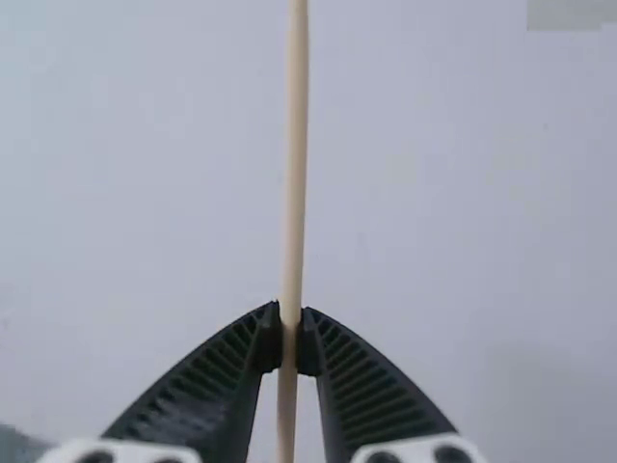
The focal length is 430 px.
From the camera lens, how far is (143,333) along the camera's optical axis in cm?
38.2

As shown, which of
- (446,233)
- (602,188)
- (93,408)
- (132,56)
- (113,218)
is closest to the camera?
(602,188)

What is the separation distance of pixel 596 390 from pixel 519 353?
46 mm

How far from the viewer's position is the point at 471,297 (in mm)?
270

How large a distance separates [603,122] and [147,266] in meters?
0.33

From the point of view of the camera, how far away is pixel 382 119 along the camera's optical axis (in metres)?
0.26

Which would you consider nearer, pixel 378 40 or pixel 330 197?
pixel 378 40

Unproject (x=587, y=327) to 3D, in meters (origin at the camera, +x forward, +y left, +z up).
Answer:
(0.250, -0.154, -0.055)

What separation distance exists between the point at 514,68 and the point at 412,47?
0.06m

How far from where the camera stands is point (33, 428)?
1.596ft

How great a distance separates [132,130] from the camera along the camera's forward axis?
0.32 meters

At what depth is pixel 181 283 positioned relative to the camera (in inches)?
13.77

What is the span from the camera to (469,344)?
27.9 centimetres

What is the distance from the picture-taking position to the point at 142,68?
30.3 centimetres

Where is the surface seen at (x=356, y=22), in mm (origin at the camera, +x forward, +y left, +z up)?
(246, -22, 118)

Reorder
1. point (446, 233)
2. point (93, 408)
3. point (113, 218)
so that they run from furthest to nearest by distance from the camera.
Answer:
1. point (93, 408)
2. point (113, 218)
3. point (446, 233)

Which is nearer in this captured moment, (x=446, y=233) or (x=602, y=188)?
(x=602, y=188)

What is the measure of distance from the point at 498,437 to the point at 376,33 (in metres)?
0.27

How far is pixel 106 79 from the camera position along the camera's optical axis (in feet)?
1.04

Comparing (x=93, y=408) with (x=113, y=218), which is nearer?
(x=113, y=218)

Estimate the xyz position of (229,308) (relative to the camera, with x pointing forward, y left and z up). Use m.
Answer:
(0.340, 0.069, -0.060)

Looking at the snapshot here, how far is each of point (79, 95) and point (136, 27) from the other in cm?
7.4

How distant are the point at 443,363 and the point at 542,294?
0.08 meters
